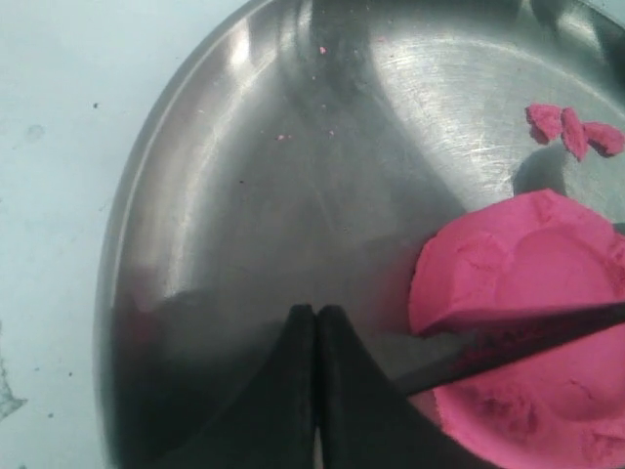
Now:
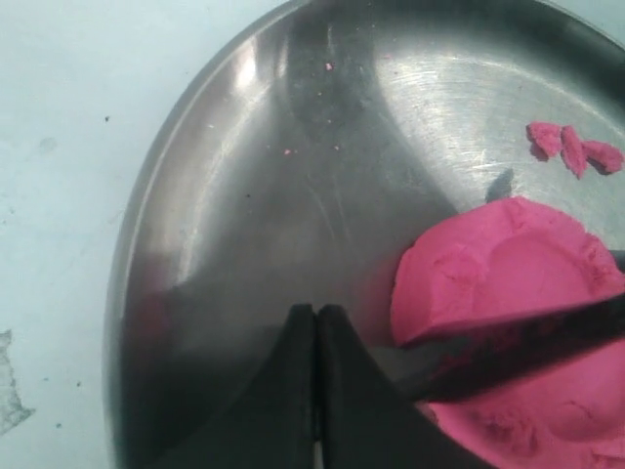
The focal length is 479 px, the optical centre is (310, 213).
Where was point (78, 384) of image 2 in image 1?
[70, 374]
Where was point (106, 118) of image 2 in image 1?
[95, 105]
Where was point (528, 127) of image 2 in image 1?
[528, 109]
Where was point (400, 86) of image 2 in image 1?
[396, 69]
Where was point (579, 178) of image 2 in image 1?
[580, 160]
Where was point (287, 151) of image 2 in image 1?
[281, 137]
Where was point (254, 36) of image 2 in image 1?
[245, 18]
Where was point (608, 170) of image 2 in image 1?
[610, 152]
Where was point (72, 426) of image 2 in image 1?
[65, 416]
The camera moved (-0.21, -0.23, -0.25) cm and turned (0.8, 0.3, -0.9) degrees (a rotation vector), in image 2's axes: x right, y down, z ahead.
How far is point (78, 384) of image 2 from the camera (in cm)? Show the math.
Same point in image 1: (70, 374)
Lens distortion: small
With the camera's turn undone = (70, 374) rotated by (-0.8, -0.3, 0.9) degrees = (63, 378)
Disparity in x = 63 - 78 = -15 px
Pixels from centre = 63 - 310 = -247 px
Depth = (focal length * move right - pixels from centre * move ahead) / disparity = (479 * (-0.21) - (-247) * (-0.25)) / (-15) = (-100.59 - 61.75) / (-15) = -162.34 / (-15) = 10.8 cm
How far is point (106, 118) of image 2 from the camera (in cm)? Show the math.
Same point in image 1: (95, 105)
Lens distortion: small
With the camera's turn undone = (95, 105) rotated by (-0.8, -0.3, 0.9) degrees = (94, 108)
Disparity in x = 94 - 106 = -12 px
Pixels from centre = 94 - 310 = -216 px
Depth = (focal length * move right - pixels from centre * move ahead) / disparity = (479 * (-0.21) - (-216) * (-0.25)) / (-12) = (-100.59 - 54) / (-12) = -154.59 / (-12) = 12.9 cm
